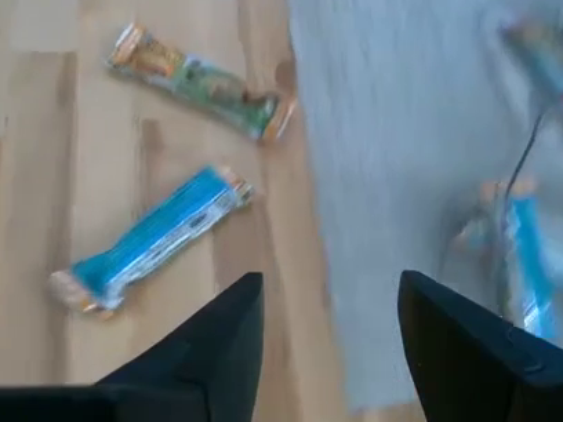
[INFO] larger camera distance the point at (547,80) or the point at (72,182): the point at (547,80)
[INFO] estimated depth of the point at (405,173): 34.7 centimeters
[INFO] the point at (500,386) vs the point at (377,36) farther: the point at (377,36)
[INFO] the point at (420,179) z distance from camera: 34.8 centimeters
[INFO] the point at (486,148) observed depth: 37.0 centimeters
